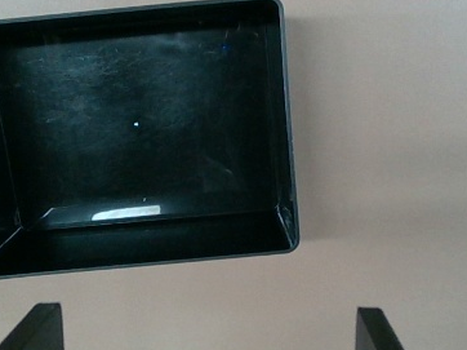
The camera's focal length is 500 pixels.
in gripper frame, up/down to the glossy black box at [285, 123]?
Up: 3.6 centimetres.
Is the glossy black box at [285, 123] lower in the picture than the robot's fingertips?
No.
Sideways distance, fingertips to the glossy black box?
Right: 5.1 centimetres.
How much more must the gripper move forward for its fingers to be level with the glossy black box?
Roughly 32.1 centimetres.
